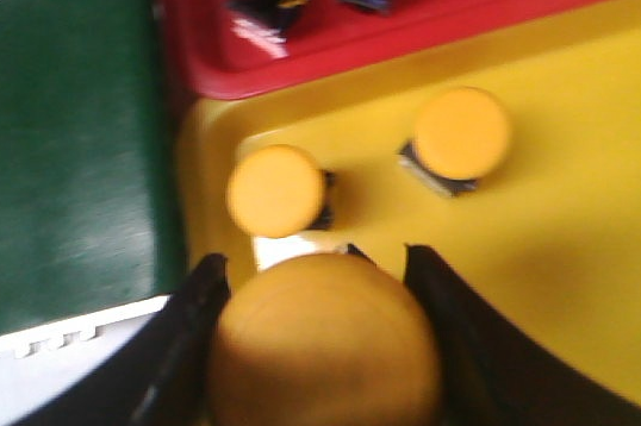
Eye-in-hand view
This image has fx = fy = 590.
- Is the yellow button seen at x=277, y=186 positioned on the right or on the left of the yellow tray seen at x=576, y=238, as seen in the image?
- left
- Would the yellow button be narrow enough to fit between fingers spread 2.4 cm apart?
- no
